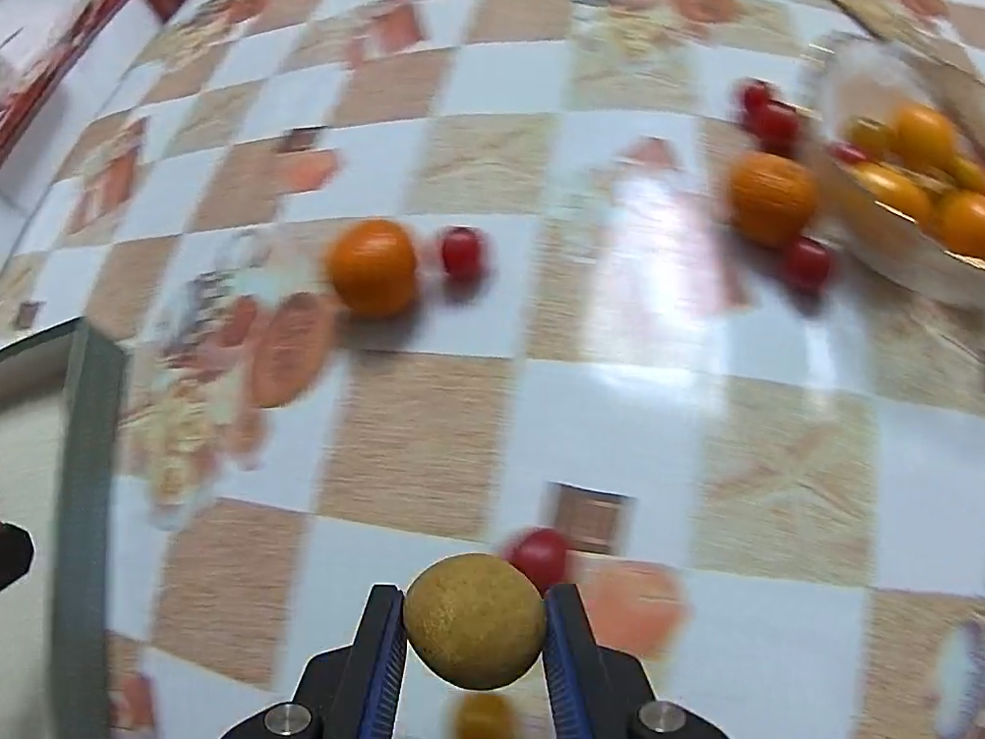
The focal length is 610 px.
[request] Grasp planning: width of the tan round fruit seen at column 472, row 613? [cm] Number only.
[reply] 2.6
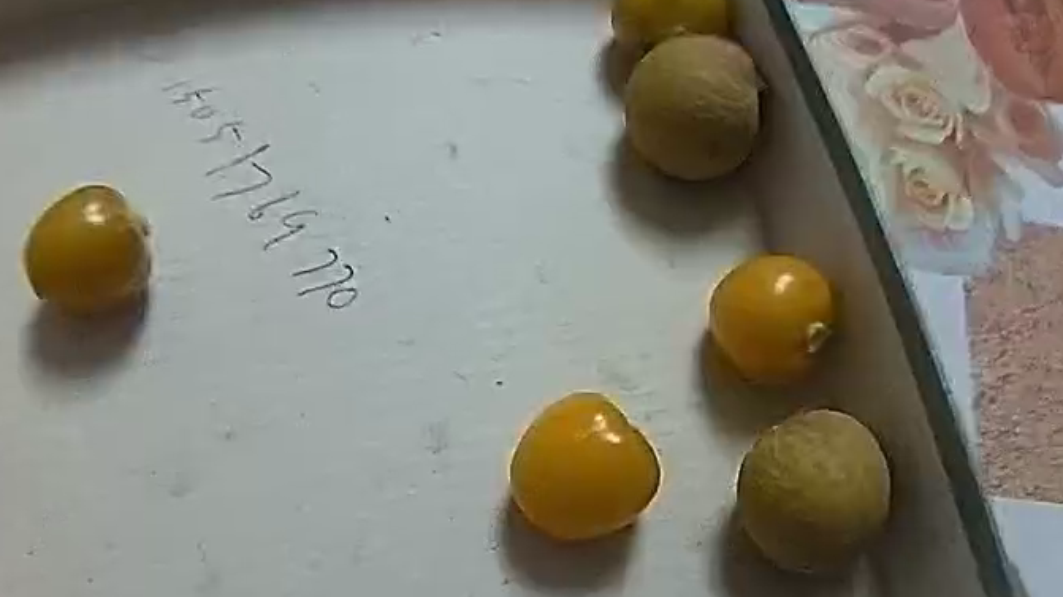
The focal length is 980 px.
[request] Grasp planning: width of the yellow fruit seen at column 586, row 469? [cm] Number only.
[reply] 2.1
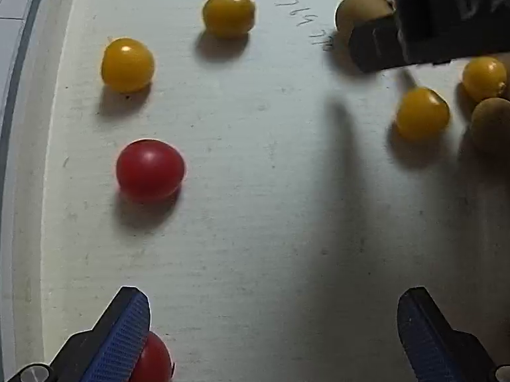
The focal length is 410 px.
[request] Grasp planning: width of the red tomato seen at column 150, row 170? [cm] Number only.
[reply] 2.3
